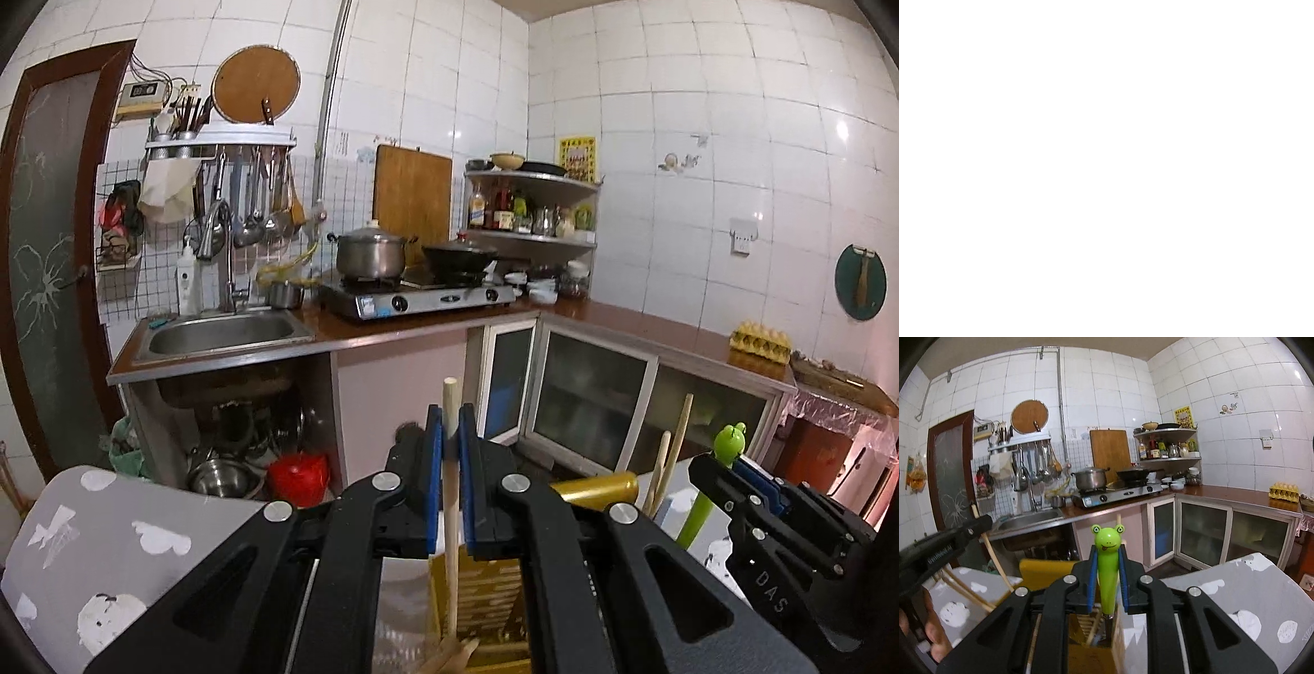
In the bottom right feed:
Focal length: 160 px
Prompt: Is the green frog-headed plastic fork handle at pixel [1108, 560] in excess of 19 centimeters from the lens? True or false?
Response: false

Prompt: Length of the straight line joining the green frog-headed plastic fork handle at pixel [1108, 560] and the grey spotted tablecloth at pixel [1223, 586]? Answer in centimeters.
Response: 31.5 centimeters

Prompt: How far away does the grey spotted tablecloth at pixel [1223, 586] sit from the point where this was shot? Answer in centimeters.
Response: 24.6 centimeters

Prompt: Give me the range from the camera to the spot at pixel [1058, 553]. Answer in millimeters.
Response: 1398 millimeters

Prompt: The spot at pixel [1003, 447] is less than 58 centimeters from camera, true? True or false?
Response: false

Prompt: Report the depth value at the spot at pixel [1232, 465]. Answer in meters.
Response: 1.200 meters

